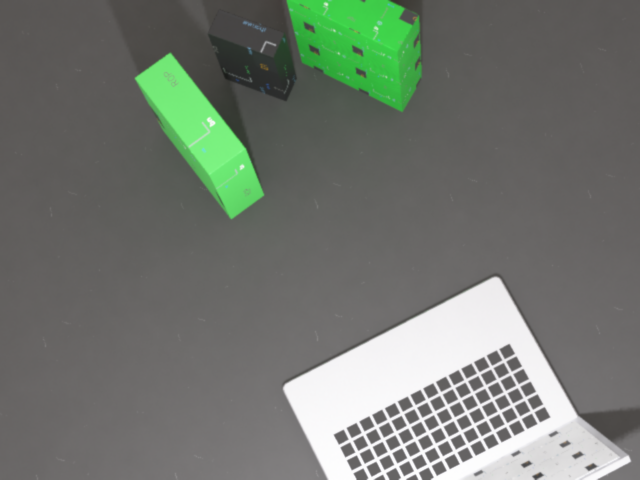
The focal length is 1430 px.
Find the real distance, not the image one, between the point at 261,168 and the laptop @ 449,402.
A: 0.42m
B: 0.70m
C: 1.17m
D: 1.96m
A
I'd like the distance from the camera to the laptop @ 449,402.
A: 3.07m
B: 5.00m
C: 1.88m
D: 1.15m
C
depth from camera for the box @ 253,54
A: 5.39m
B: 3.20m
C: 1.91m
C
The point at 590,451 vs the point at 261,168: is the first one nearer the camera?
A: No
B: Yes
B
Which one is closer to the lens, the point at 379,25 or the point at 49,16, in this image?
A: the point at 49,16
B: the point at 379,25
B
